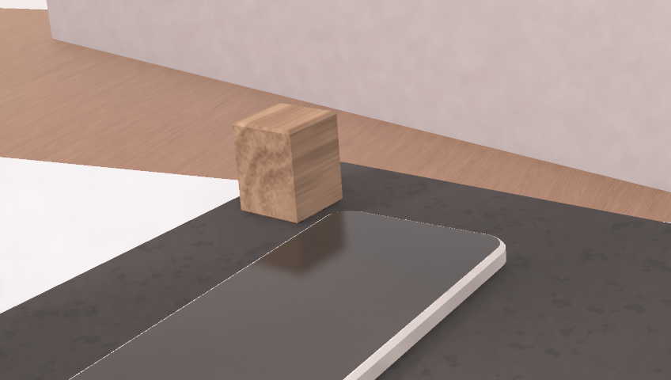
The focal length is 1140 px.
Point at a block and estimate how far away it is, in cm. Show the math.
Location: (288, 162)
Endpoints: (283, 103), (291, 223)
Span in the image = sqrt((291 - 283)^2 + (223 - 103)^2) = 120 px
Actual span ≈ 5.1 cm
Distance = focal length * actual span / span in the image = 1140 * 5.1 / 120 = 48.5 cm
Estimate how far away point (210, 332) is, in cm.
35.7
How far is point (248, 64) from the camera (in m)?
4.16
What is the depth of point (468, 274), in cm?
38.4
